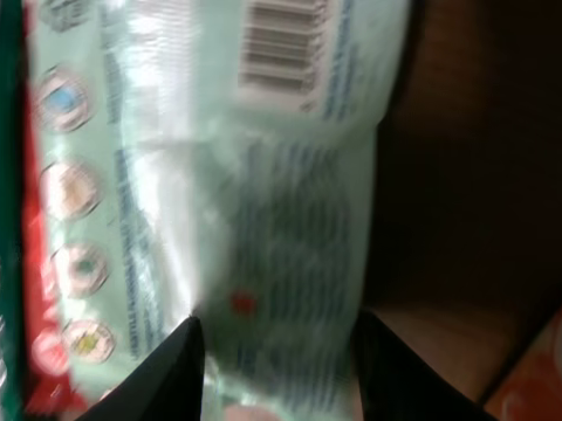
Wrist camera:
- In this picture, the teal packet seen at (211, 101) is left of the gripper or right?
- Left
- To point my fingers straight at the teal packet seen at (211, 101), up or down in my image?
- Up
